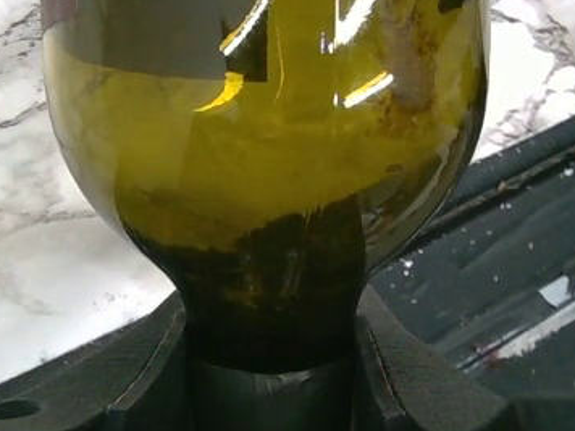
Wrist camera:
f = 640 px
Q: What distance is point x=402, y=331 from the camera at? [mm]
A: 106
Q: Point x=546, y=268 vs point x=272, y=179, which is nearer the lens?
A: point x=272, y=179
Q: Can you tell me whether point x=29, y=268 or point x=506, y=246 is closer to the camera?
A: point x=29, y=268
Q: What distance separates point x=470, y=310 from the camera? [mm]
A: 271
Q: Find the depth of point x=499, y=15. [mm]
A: 247
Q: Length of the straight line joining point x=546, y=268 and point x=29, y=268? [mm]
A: 214
